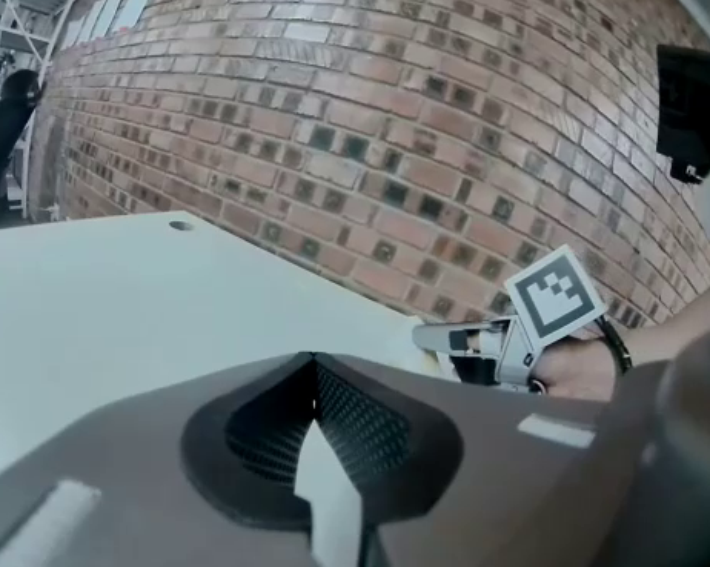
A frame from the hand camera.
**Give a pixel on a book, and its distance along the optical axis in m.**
I can't answer that: there isn't a book in the photo.

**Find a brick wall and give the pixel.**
(434, 79)

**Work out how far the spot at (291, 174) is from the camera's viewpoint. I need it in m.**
~0.457 metres.

